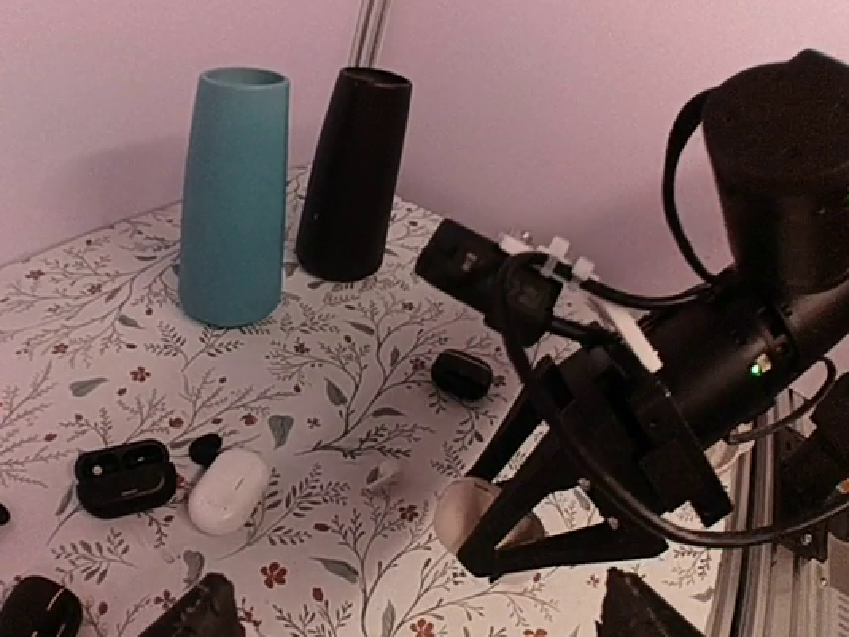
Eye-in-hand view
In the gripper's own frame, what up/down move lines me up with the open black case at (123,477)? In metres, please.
Move 0.120 metres down.

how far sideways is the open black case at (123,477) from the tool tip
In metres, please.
About 0.184 metres left.

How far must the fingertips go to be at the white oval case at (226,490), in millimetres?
approx 252 millimetres

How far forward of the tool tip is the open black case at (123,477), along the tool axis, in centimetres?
16.2 centimetres ahead.

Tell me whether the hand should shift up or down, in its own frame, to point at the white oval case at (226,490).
The gripper should go down.

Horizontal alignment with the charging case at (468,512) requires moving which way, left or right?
Right for the charging case at (468,512).

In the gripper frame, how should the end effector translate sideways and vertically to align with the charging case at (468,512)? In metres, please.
You'd move 0.019 metres right and 0.074 metres down.

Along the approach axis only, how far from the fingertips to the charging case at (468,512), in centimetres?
10.1 centimetres along the approach axis.

